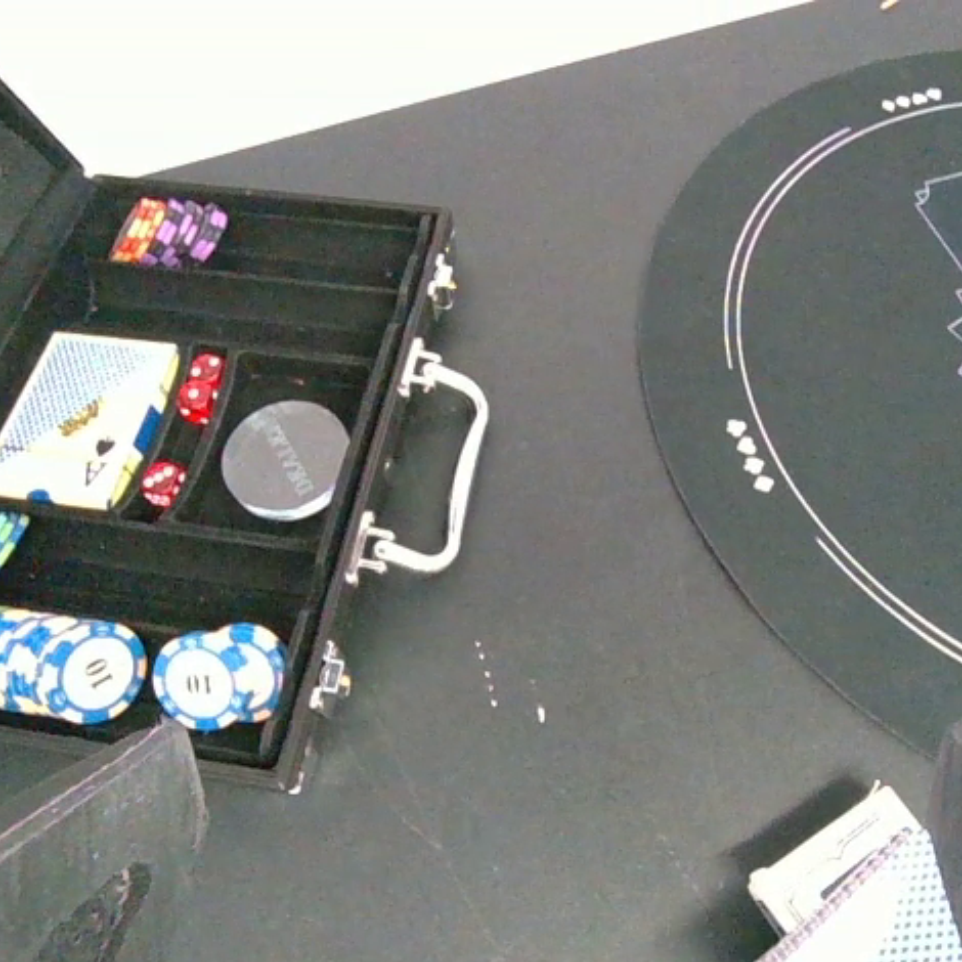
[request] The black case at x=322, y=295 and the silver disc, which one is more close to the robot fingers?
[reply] the silver disc
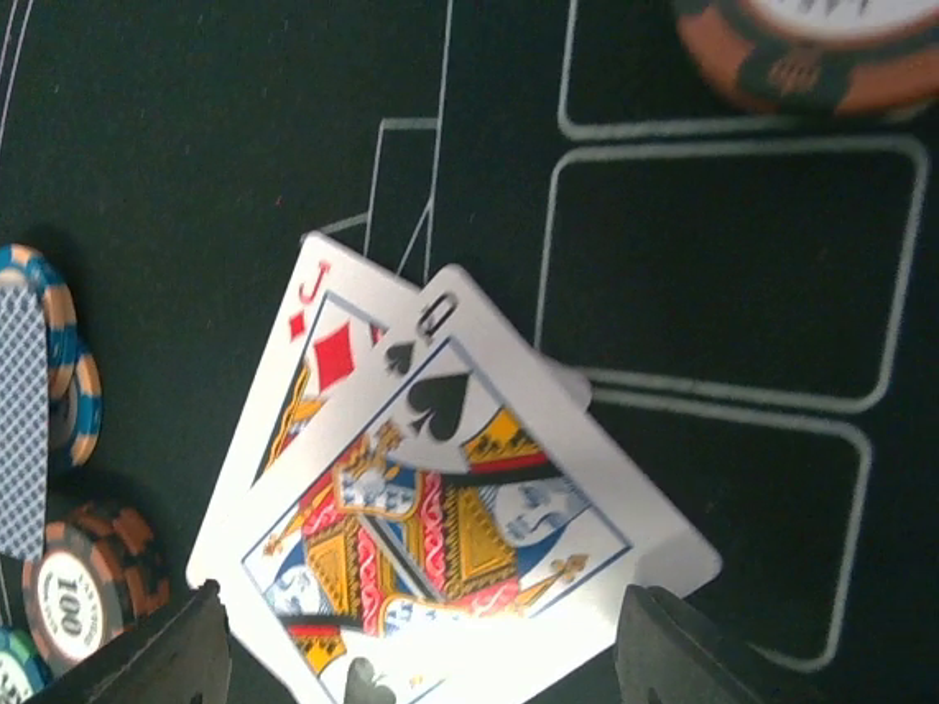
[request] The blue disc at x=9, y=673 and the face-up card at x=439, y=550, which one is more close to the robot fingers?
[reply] the face-up card
